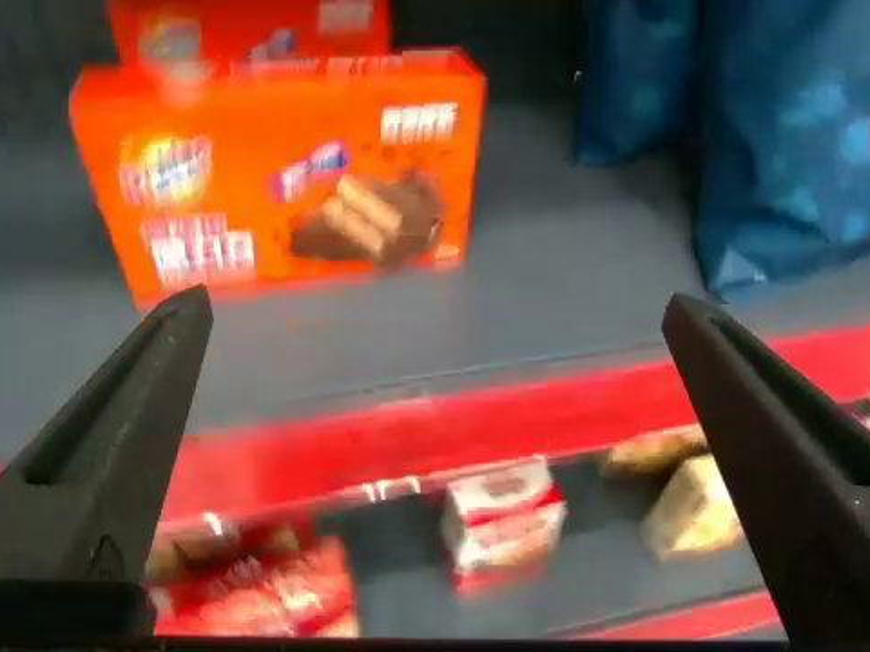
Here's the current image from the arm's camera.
Input: What's the minimum gripper opening that fits around the orange box at (283,169), in mm? Leave out the unit.
Output: 107
Input: Please estimate the real-world length of the orange box at (283,169), taking its longest visible dimension. [mm] Leave out the unit.
Output: 179
Input: What's the depth of the orange box at (283,169) in this frame, in mm? Leave out the unit.
Output: 282
